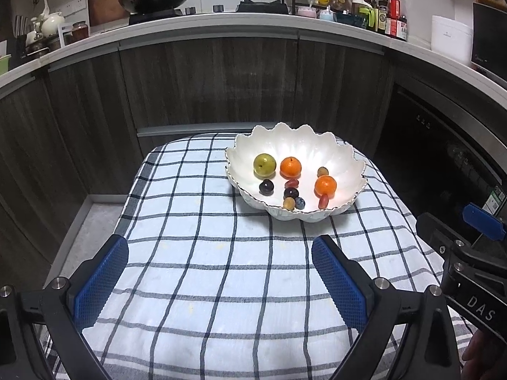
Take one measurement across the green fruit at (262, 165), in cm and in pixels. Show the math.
Actual size ≈ 4.7 cm
Endpoints: (253, 165), (276, 165)
Size in the image = 276 − 253 = 23 px
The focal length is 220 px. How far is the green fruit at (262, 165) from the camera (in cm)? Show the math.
Depth = focal length × actual size / size in the image = 220 × 4.7 / 23 = 45.0 cm
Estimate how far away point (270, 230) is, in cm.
36.4
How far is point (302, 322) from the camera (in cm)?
23.0
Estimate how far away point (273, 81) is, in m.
0.69
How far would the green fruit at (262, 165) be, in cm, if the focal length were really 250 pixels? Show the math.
Depth = focal length × actual size / size in the image = 250 × 4.7 / 23 = 51.1 cm
